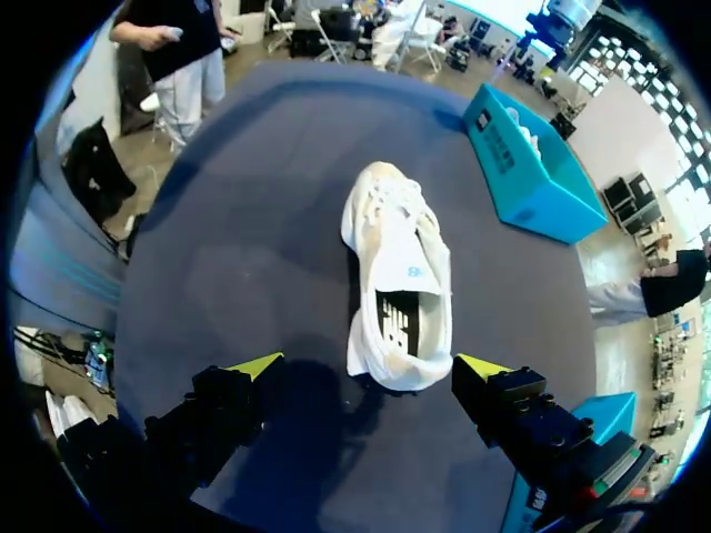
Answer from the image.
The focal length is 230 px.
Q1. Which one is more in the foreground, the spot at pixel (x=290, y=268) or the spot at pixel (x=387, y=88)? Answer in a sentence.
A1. Pretty sure it's the spot at pixel (x=290, y=268).

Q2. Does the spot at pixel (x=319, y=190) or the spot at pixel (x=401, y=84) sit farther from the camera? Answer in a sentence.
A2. It would be the spot at pixel (x=401, y=84).

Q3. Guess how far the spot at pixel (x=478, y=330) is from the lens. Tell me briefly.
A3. Estimated at 12.1 in.

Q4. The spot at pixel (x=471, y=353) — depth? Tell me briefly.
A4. Looks like 11.5 in.

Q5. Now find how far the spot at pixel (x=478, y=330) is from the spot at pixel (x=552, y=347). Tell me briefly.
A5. approx 7.9 in

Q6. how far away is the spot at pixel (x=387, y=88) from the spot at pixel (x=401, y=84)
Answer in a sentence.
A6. They're about 3.1 in apart.

